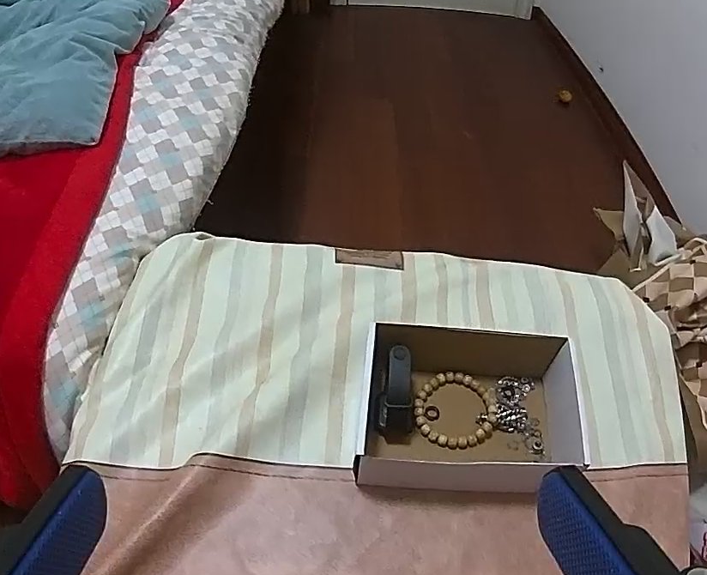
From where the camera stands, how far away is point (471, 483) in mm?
393

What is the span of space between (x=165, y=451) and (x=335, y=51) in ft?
5.70

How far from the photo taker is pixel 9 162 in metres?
0.61

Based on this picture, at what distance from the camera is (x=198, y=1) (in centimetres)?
100.4

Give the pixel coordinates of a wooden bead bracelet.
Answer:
(453, 411)

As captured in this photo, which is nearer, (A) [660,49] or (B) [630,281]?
(B) [630,281]

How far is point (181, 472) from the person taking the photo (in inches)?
15.49

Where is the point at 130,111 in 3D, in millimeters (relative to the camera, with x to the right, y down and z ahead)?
(-323, -263, 696)

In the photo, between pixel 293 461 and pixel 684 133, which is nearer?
pixel 293 461

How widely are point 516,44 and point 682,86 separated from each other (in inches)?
38.21

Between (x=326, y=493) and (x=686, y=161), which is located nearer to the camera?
(x=326, y=493)

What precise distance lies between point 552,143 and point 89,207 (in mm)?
1362

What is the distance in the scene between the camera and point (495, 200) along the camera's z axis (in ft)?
4.32

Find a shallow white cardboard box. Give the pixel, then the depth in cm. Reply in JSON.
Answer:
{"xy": [468, 473], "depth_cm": 37.5}

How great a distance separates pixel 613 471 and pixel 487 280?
0.24 m

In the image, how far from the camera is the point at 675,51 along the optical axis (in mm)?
1116

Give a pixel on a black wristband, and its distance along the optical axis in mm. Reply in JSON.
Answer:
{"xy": [395, 394], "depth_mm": 417}

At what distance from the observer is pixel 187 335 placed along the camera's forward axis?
1.627ft

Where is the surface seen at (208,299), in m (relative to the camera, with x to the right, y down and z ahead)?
(-0.148, 0.011, 0.526)

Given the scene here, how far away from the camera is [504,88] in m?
1.69
